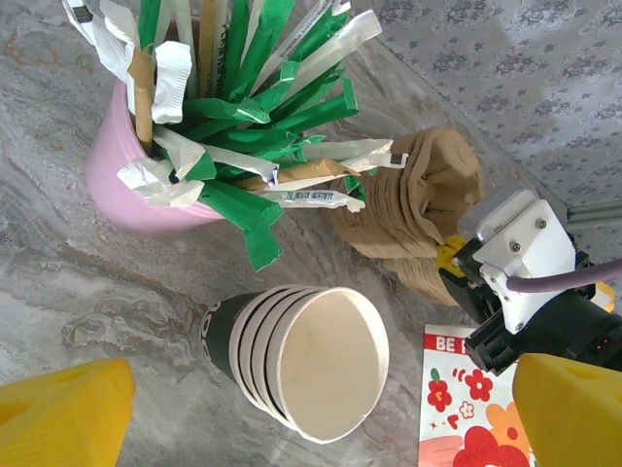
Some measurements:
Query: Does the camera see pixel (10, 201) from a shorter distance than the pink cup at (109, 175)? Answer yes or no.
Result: No
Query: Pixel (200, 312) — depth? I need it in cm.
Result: 34.2 cm
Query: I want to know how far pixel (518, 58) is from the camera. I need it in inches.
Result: 20.4 in
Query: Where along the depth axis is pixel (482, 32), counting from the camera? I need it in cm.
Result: 49.3 cm
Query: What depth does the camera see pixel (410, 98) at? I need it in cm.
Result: 54.4 cm
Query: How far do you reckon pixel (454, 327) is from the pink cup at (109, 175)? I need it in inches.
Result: 16.4 in
